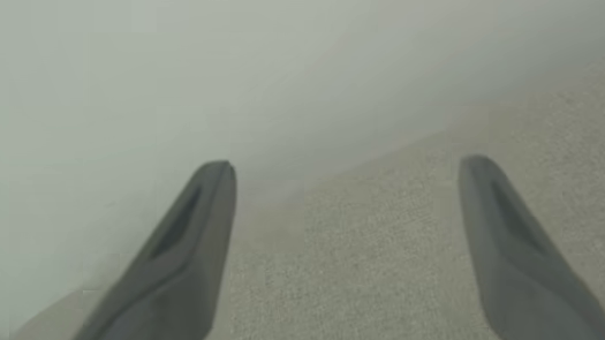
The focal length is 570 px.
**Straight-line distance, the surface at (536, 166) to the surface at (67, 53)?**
40.7 cm

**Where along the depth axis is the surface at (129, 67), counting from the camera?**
52.9 cm

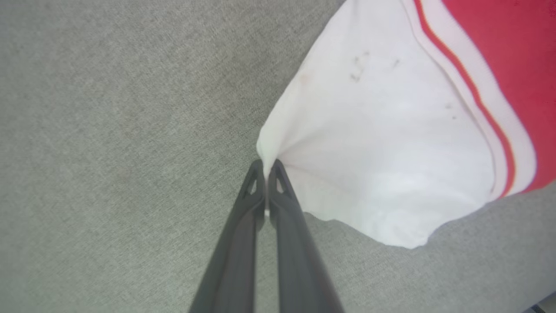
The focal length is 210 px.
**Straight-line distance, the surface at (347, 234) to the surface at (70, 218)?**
19.0 cm

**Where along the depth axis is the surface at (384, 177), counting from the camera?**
11.8 cm

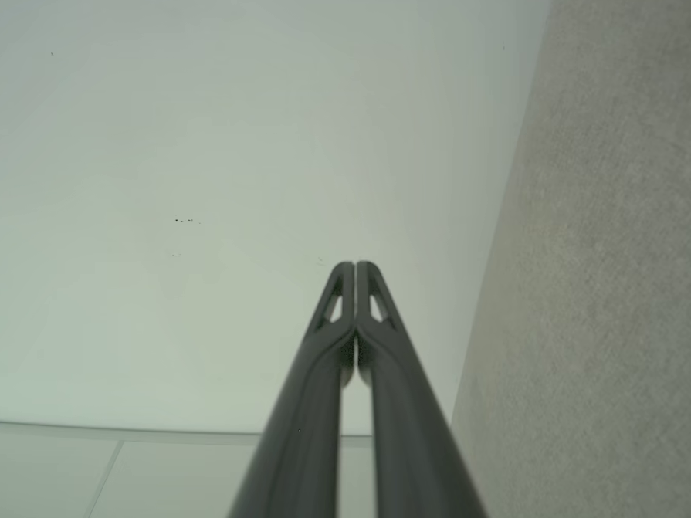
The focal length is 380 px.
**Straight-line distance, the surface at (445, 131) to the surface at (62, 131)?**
51.5 cm

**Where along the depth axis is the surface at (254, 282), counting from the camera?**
60.5 cm

